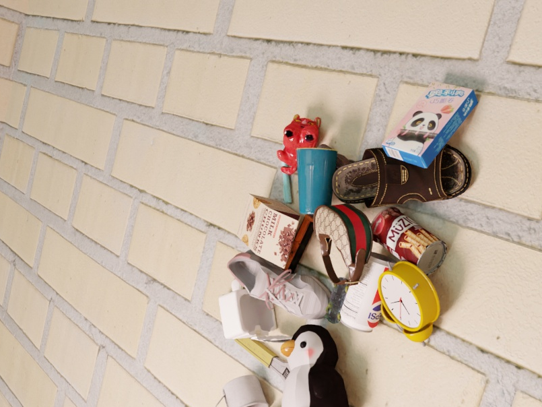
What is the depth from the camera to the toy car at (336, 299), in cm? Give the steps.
Edge pixels: (341, 282), (331, 323)
Actual span across the view ≈ 8.0 cm
Apparent span = √((341 - 331)² + (323 - 282)²) = 42 px
Focal length ≈ 620 px
Distance from the camera = focal length · actual span / apparent span = 620 · 8.0 / 42 = 118.1 cm
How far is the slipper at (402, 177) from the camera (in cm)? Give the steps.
Edge pixels: (332, 178), (471, 173)
Actual span across the view ≈ 24.0 cm
Apparent span = √((471 - 332)² + (178 - 173)²) = 139 px
Distance from the camera = focal length · actual span / apparent span = 620 · 24.0 / 139 = 107.1 cm
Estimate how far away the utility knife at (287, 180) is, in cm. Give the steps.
Edge pixels: (286, 163), (288, 203)
Actual span across the view ≈ 8.5 cm
Apparent span = √((288 - 286)² + (203 - 163)²) = 40 px
Distance from the camera = focal length · actual span / apparent span = 620 · 8.5 / 40 = 131.8 cm
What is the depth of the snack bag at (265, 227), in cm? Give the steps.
Edge pixels: (280, 201), (261, 257)
Actual span across the view ≈ 11.8 cm
Apparent span = √((280 - 261)² + (257 - 201)²) = 59 px
Distance from the camera = focal length · actual span / apparent span = 620 · 11.8 / 59 = 124.0 cm
